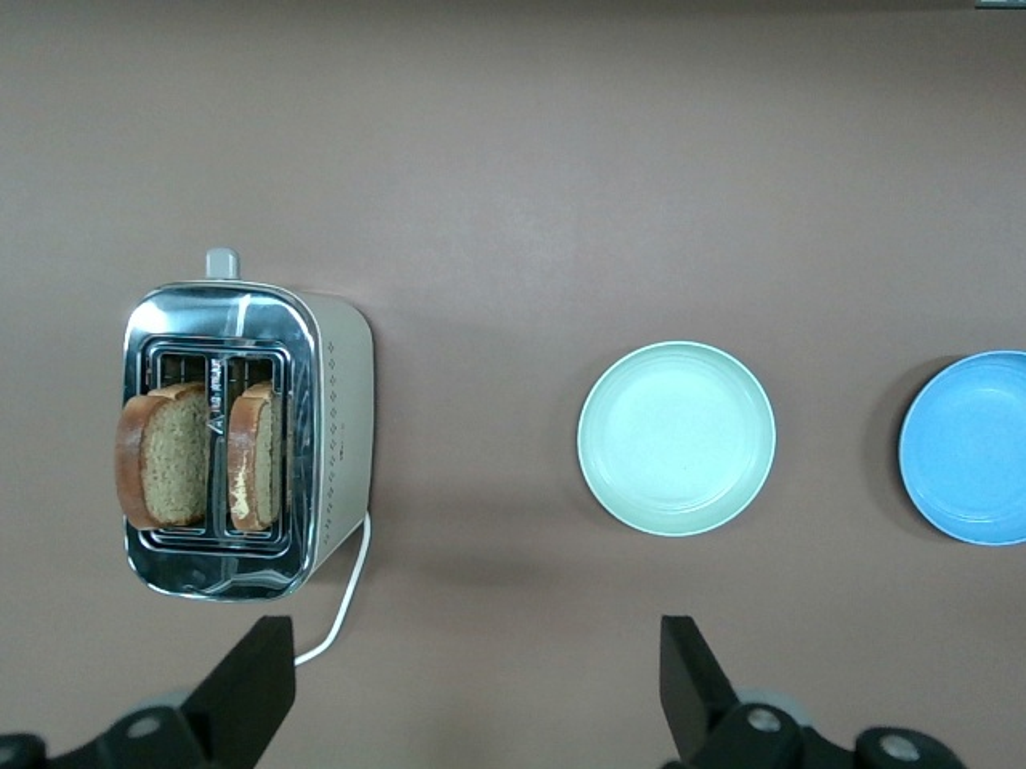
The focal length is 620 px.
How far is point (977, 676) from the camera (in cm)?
66.1
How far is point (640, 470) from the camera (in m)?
0.64
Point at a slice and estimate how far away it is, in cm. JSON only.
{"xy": [162, 447], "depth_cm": 44.9}
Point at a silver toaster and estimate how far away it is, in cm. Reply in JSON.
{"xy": [222, 332], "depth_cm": 46.4}
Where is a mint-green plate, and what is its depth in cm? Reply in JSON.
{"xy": [675, 431], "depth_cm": 64.0}
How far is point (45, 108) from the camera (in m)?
0.63
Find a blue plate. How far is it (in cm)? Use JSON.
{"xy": [964, 433], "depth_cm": 63.5}
